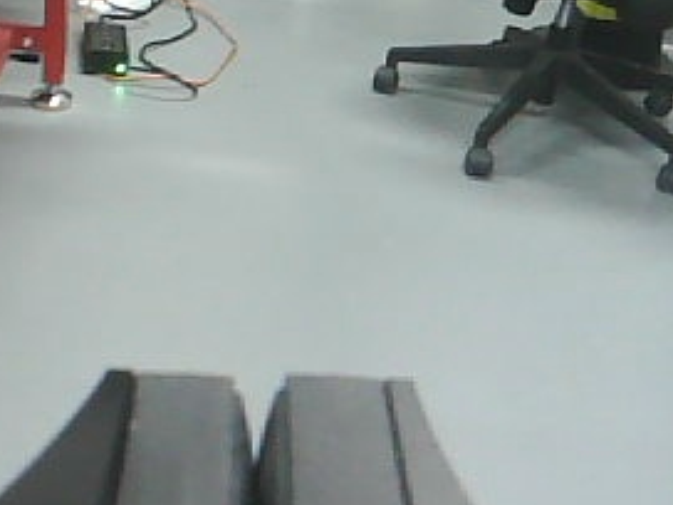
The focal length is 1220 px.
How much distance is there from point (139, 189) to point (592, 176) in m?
0.90

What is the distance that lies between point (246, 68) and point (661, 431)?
4.169ft

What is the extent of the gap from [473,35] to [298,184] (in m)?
1.07

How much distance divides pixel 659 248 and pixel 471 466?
2.551ft

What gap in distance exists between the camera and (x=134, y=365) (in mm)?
1599

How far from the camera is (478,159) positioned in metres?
2.27

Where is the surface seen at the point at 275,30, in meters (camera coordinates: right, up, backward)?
(-0.137, 0.523, -2.833)

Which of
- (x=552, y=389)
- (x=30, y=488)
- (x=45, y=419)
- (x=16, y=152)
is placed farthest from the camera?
(x=16, y=152)

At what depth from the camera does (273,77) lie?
2561mm

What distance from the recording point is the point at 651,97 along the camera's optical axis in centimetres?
273.5

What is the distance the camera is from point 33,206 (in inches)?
75.38

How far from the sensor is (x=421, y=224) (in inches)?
82.42

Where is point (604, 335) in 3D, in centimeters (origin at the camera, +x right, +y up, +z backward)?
(40.1, -12.1, -187.4)

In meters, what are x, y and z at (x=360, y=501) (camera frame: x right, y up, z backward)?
(0.002, -0.020, -0.101)

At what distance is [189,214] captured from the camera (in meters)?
1.98

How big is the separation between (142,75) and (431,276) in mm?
843

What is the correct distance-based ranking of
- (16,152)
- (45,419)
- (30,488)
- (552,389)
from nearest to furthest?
(30,488), (45,419), (552,389), (16,152)

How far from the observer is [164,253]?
6.080 feet

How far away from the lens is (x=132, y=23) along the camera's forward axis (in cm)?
270.1

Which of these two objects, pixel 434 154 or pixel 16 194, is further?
pixel 434 154

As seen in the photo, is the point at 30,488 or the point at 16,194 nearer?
the point at 30,488

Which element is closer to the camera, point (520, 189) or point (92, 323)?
point (92, 323)

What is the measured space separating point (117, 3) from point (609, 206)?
1.19m
